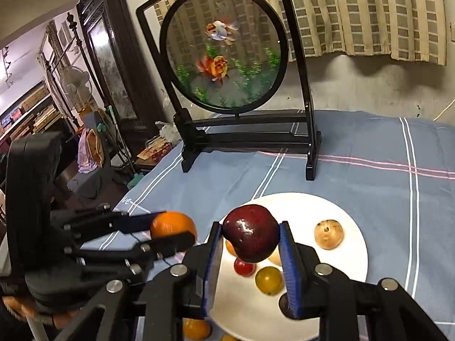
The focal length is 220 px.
Which half of the photo would a careless crop have to discard to lose the tan fruit at pixel (330,233), left or right? Return JSON. Answer: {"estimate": "right"}
Poking the tan fruit at pixel (330,233) so it drifts toward the dark wrinkled fruit at pixel (250,226): left or right side, as the camera sees it? Return JSON. Answer: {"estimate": "right"}
